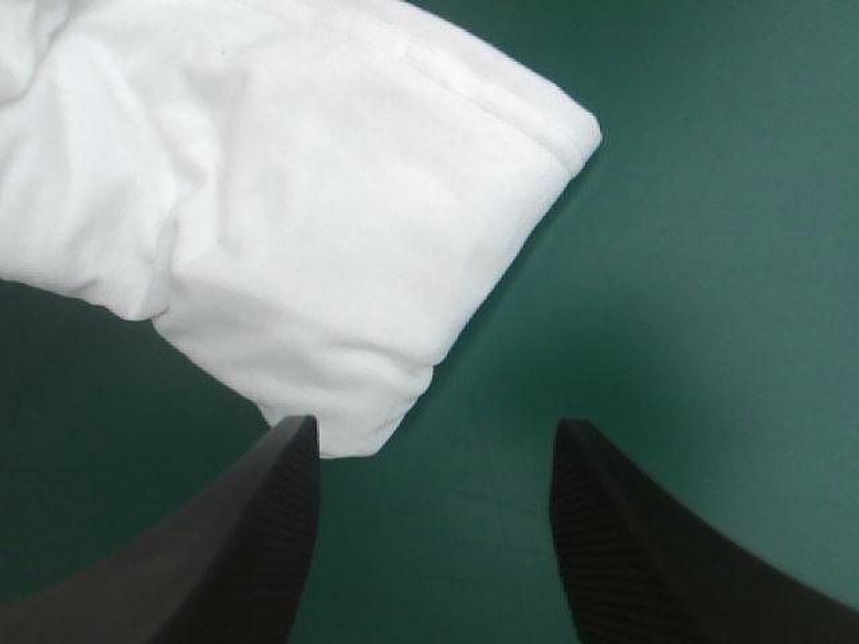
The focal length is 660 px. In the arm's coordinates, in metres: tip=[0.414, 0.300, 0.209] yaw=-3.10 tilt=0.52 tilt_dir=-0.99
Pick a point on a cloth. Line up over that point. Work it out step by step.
Cloth: pixel (302, 184)
Going straight down, the gripper lands at: (522, 407)
Offset right in the picture ≈ -0.069 m
Offset up in the picture ≈ 0.074 m
Picture right, in the arm's axes = (cos(yaw), sin(yaw)) = (cos(-3.10), sin(-3.10)) = (-0.999, -0.042)
Picture up, in the arm's axes = (-sin(yaw), cos(yaw)) = (0.042, -0.999)
Move = offset right · picture right + offset up · picture up = -0.069 · (-0.999, -0.042) + 0.074 · (0.042, -0.999) = (0.072, -0.071) m
Target = tip + move = (0.414, 0.300) + (0.072, -0.071) = (0.486, 0.229) m
Length of the move = √(0.072² + (-0.071)²) = 0.101 m
Lined up to begin with (within 0.02 m)? 0.101 ≥ 0.02, so no
